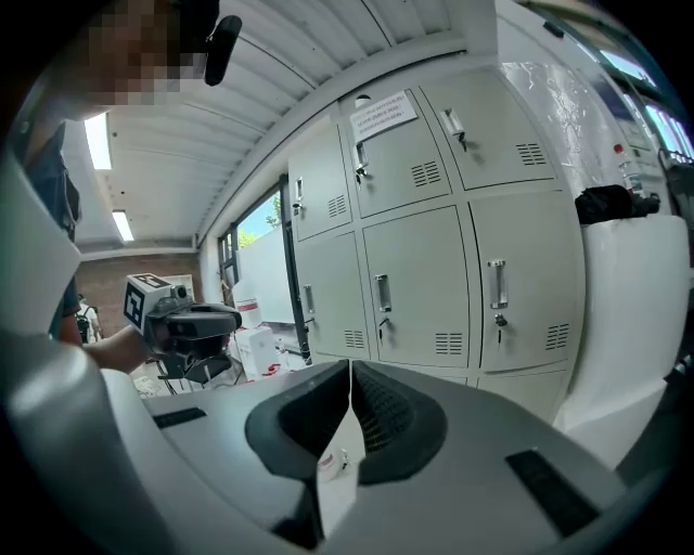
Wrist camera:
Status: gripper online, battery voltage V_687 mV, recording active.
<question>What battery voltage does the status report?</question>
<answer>The reported battery voltage is V_687 mV.</answer>
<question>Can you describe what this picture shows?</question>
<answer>A gripper's two dark-padded jaws point toward a bank of metal lockers in a white room, while a person on the left holds another device with a black-and-white marker on it.</answer>
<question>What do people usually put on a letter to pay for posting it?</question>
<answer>A postage stamp</answer>
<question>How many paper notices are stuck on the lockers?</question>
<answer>Just one</answer>
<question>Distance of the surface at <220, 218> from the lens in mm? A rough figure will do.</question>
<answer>about 2471 mm</answer>
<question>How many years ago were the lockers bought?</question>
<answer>I can't tell from the photo when the lockers were bought.</answer>
